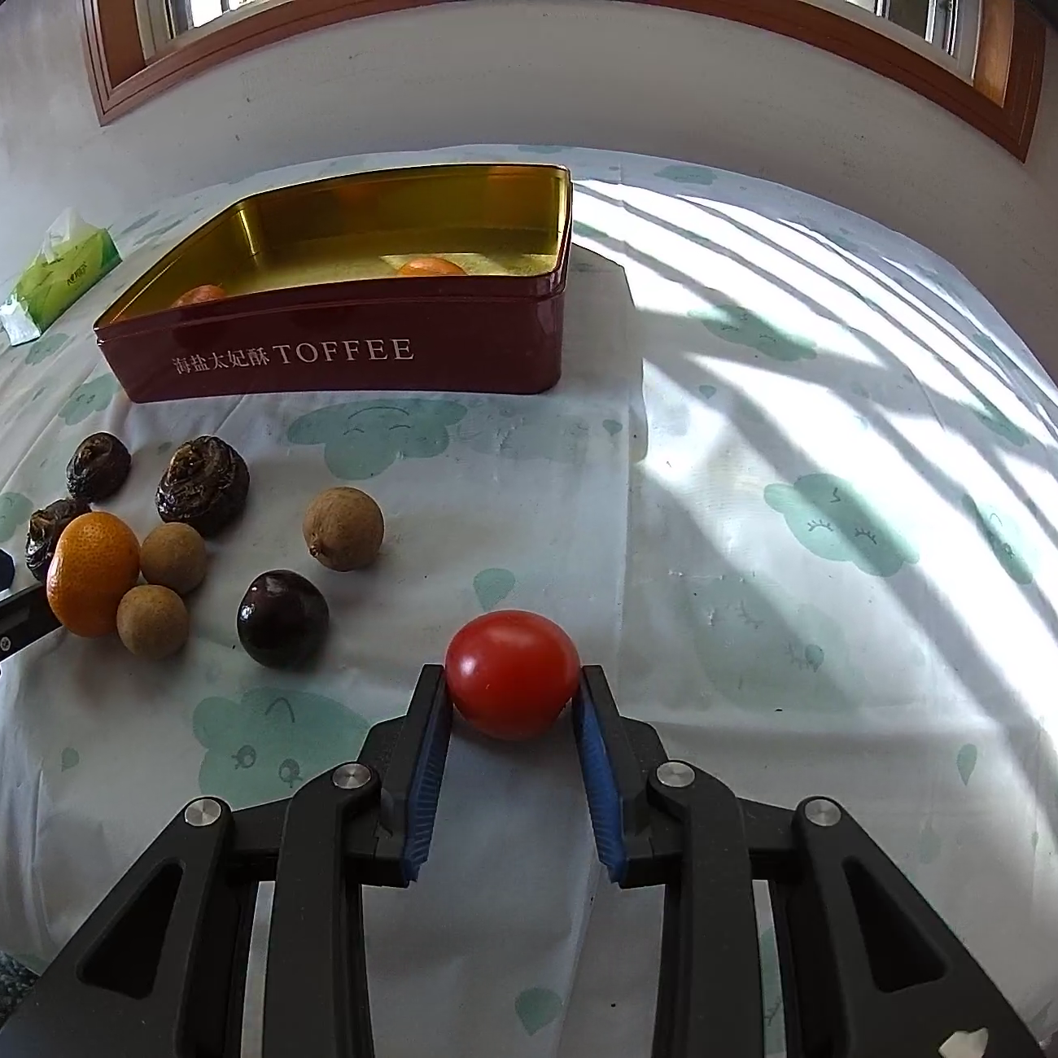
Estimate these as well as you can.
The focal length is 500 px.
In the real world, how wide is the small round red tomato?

3.0cm

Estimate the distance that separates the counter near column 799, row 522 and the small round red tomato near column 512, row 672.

11.9cm

